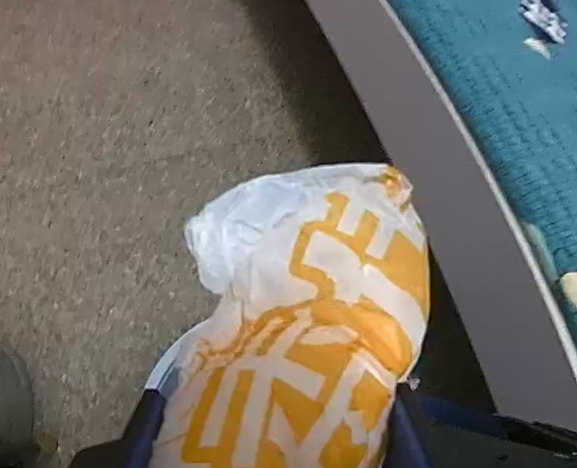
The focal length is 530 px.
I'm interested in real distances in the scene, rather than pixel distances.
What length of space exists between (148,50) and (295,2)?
1.117ft

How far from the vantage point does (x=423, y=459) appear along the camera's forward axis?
0.087 metres

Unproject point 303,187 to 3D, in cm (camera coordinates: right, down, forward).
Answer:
(0.4, -1.2, 13.9)

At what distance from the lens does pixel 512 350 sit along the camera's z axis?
43.6 cm

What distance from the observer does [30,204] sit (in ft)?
2.497

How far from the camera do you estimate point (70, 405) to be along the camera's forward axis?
0.648 metres

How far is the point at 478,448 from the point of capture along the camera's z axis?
9.1 centimetres

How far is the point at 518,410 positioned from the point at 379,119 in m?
0.339

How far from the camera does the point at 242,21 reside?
1.009 m

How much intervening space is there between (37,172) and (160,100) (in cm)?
24.8

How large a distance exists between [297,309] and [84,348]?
0.655m

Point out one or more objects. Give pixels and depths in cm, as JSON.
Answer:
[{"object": "orange-and-white bag", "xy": [305, 382], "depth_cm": 9.8}]

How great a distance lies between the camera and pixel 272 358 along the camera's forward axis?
10.2 cm

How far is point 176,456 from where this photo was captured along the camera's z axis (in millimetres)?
89

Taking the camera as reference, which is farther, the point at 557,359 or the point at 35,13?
the point at 35,13

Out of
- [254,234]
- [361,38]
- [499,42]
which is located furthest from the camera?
[361,38]

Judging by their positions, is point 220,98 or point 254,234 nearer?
point 254,234

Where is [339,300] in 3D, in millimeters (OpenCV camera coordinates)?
(11, 14, 115)
